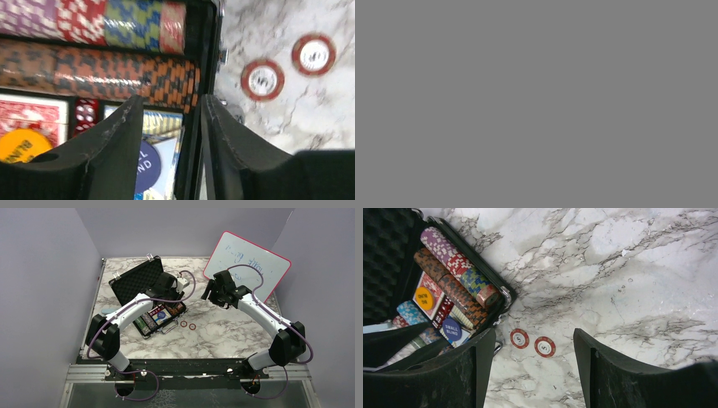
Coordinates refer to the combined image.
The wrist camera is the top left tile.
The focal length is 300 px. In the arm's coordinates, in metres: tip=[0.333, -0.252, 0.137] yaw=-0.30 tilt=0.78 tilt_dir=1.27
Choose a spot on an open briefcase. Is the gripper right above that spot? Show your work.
Open briefcase: pixel (207, 33)
Spot straight below the gripper: (176, 79)
Offset right in the picture ≈ 0.024 m
Offset up in the picture ≈ 0.036 m
Picture right, in the arm's axes = (cos(yaw), sin(yaw)) = (cos(-0.30), sin(-0.30)) = (0.955, -0.296)
Picture up, in the arm's axes = (-sin(yaw), cos(yaw)) = (0.296, 0.955)
Move = offset right * picture right + offset up * picture up = 0.024 * (0.955, -0.296) + 0.036 * (0.296, 0.955) = (0.034, 0.027) m
Target = tip + move = (0.333, -0.252) + (0.034, 0.027) = (0.367, -0.225) m
Distance to move = sqrt(0.034^2 + 0.027^2) = 0.043 m
Lined up (within 0.02 m)? 0.043 >= 0.02, so no
